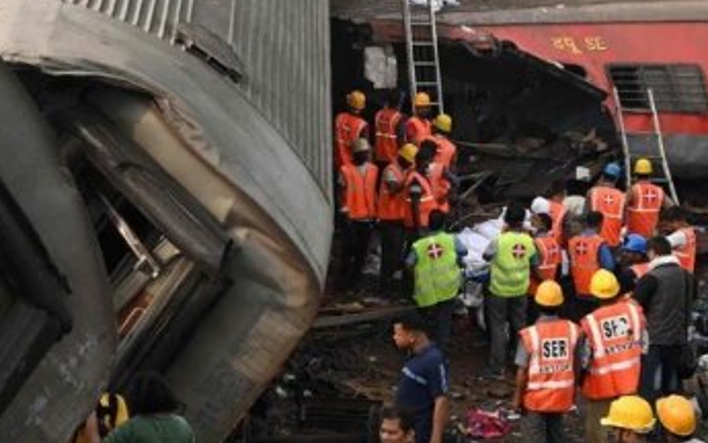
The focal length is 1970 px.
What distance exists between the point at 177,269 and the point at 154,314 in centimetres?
22

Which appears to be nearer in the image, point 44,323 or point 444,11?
point 44,323

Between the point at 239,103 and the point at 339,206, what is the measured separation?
5.78 meters

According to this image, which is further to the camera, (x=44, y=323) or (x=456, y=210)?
(x=456, y=210)

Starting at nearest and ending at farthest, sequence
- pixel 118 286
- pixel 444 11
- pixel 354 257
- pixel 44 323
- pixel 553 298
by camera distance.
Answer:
pixel 44 323 < pixel 118 286 < pixel 553 298 < pixel 354 257 < pixel 444 11

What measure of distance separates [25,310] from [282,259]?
6.20ft

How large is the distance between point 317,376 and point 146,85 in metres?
5.04

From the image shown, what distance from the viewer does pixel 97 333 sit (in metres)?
7.22

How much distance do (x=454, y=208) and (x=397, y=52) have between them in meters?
1.64

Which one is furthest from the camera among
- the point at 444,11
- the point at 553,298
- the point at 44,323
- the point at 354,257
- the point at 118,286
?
the point at 444,11

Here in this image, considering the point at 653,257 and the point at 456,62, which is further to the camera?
the point at 456,62

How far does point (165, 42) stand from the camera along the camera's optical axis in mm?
8797

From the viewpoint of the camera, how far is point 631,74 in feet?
57.5

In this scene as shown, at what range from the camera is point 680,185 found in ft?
59.7

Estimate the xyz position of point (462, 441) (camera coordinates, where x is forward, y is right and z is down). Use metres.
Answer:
(11.98, 0.66, 1.34)

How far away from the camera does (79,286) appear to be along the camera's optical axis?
704 cm

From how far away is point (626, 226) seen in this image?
15253mm

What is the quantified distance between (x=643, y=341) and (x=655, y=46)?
6854mm

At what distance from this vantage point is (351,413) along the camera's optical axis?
1111 centimetres

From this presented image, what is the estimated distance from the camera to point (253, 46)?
33.4 ft

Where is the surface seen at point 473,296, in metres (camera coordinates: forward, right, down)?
(14.33, 0.87, 0.55)

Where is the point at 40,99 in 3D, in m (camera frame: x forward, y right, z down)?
(7.81, -1.23, -0.48)

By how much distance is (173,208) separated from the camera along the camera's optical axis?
8.06m
